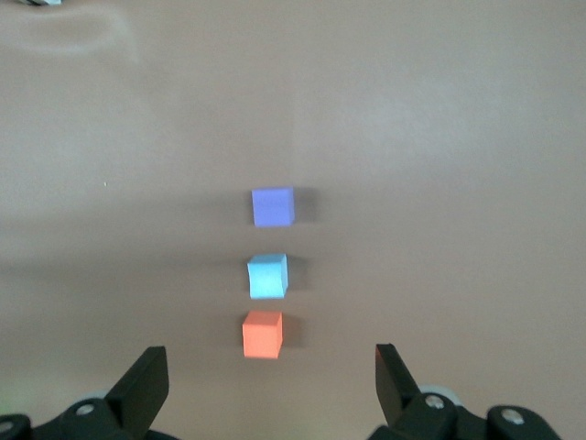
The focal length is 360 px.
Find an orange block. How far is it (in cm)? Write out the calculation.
Pixel: (263, 325)
Endpoints: (262, 311), (262, 357)
Apparent size = 357 - 311 = 46 px
Physical size ≈ 8.5 cm
Distance = focal length · physical size / apparent size = 360 · 8.5 / 46 = 66.5 cm
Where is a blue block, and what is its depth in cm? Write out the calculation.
Pixel: (267, 269)
Endpoints: (268, 254), (268, 298)
Apparent size = 298 - 254 = 44 px
Physical size ≈ 8.0 cm
Distance = focal length · physical size / apparent size = 360 · 8.0 / 44 = 65.5 cm
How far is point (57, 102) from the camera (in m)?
0.668
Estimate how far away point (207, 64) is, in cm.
61.3
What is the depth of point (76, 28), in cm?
63.5
